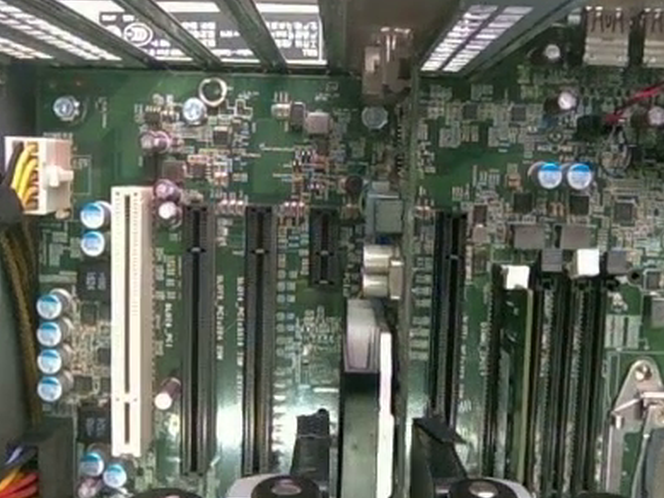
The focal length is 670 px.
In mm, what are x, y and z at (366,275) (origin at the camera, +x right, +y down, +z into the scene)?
(8, 6, 164)

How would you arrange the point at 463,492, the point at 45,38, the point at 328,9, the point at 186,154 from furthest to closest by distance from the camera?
the point at 186,154 → the point at 45,38 → the point at 328,9 → the point at 463,492

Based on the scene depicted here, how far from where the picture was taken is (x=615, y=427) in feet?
0.733

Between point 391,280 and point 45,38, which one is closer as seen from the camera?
point 391,280

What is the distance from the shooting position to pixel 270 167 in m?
0.219

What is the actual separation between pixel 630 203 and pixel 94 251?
175 mm

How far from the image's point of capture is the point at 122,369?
0.710 feet

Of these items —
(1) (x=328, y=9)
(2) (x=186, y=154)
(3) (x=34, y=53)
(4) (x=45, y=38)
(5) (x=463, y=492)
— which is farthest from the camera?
(2) (x=186, y=154)

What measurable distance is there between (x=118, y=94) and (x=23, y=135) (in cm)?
3.4

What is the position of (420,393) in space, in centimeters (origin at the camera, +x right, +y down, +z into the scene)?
(3.0, 4.8, 22.5)

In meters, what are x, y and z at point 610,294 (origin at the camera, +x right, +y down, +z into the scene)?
(0.092, 0.015, 0.221)

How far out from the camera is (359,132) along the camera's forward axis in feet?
0.714

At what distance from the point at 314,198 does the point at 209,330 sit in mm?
56

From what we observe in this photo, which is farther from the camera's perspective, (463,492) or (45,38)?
(45,38)

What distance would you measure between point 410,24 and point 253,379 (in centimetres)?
13.2

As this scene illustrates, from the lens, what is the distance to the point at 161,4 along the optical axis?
136 millimetres

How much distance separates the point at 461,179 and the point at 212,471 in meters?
0.128

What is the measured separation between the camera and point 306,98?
217 mm

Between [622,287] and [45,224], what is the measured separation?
19.2 centimetres

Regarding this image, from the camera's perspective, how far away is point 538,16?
0.126 meters

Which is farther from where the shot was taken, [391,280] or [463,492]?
[391,280]

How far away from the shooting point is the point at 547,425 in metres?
0.225

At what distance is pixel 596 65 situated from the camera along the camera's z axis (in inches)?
7.89
